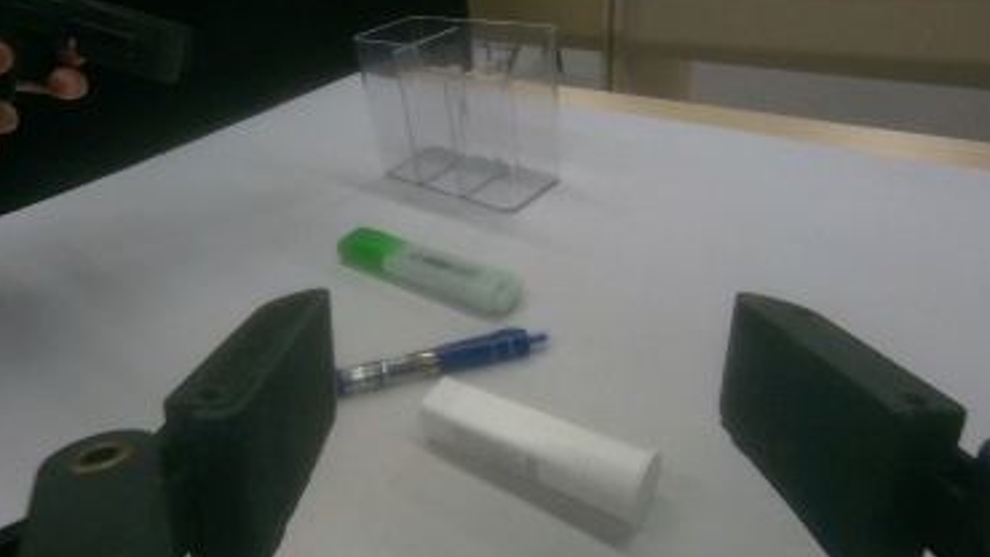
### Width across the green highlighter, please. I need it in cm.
2.4 centimetres

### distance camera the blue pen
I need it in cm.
26.6 centimetres

